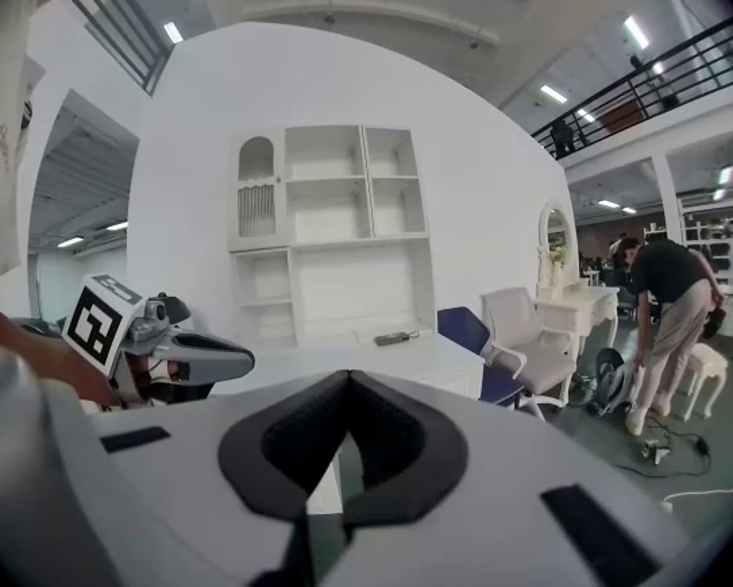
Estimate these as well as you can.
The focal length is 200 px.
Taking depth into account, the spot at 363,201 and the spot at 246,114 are one thousand one hundred six millimetres apart.
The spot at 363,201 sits one thousand eight millimetres from the camera.
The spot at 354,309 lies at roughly one thousand two hundred twenty-seven millimetres from the camera.
